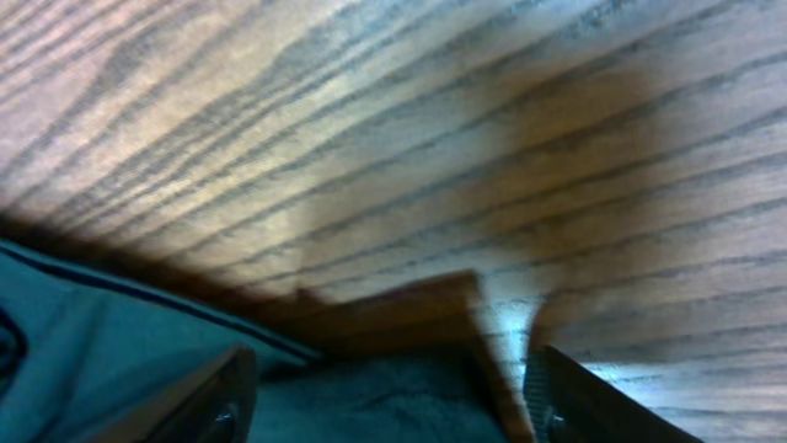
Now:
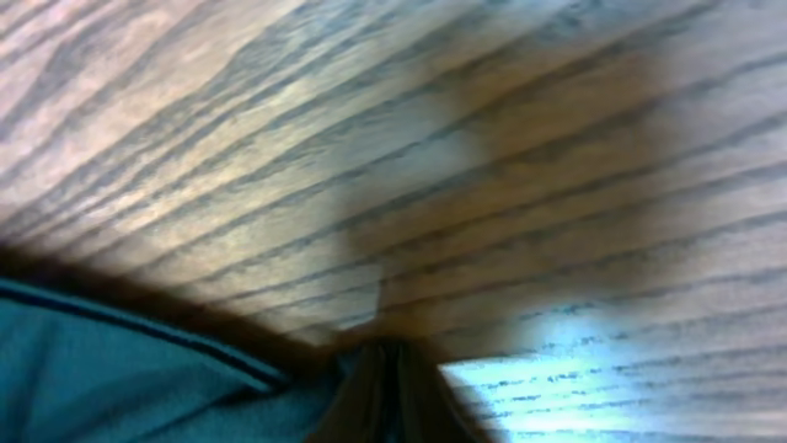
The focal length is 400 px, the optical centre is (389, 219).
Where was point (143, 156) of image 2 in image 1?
[191, 147]
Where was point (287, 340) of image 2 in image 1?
[320, 319]
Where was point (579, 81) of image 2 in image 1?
[600, 77]
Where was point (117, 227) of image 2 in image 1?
[164, 212]
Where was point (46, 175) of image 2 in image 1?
[100, 164]
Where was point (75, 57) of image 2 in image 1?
[134, 55]
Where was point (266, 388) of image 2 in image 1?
[304, 365]
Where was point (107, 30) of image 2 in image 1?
[164, 30]
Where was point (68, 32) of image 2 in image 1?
[128, 32]
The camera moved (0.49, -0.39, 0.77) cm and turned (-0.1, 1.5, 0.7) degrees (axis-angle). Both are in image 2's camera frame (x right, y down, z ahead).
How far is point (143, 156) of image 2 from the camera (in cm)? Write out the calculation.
In image 1: (191, 147)
Lens distortion: small
Without the rotation = (191, 147) rotated by (0.1, -1.5, -0.7) degrees = (177, 148)
Disparity in x = 177 - 143 = 34 px
Pixels from centre = 177 - 389 = -212 px
Depth = (focal length * move right - pixels from centre * move ahead) / disparity = (400 * 0.49 - (-212) * 0.77) / 34 = (196 - (-163.24)) / 34 = 359.24 / 34 = 10.6 cm
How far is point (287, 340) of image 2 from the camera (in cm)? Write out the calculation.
In image 1: (320, 319)
Lens distortion: small
Without the rotation = (320, 319) rotated by (0.1, -1.5, -0.7) degrees = (310, 320)
Disparity in x = 310 - 287 = 23 px
Pixels from centre = 310 - 389 = -79 px
Depth = (focal length * move right - pixels from centre * move ahead) / disparity = (400 * 0.49 - (-79) * 0.77) / 23 = (196 - (-60.83)) / 23 = 256.83 / 23 = 11.2 cm
